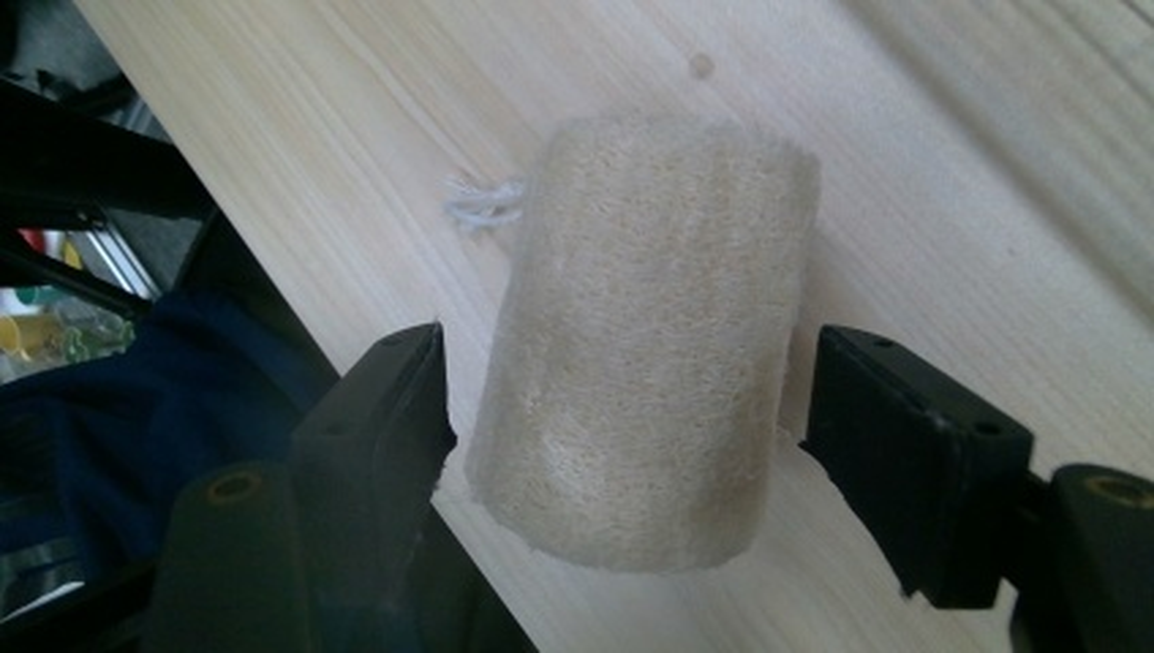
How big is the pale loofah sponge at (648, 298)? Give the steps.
True size ~ 7.9 cm
Endpoints: (600, 564), (681, 119)
Size in the image = sqrt((681 - 600)**2 + (564 - 119)**2) = 452 px
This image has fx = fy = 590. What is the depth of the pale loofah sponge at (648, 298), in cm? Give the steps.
Distance from the camera = focal length * true size / size in the image = 590 * 7.9 / 452 = 10.3 cm
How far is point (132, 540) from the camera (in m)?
0.264
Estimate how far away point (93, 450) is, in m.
0.288
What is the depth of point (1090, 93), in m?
0.120
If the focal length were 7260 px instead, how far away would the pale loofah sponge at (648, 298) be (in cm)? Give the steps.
Distance from the camera = focal length * true size / size in the image = 7260 * 7.9 / 452 = 126.9 cm
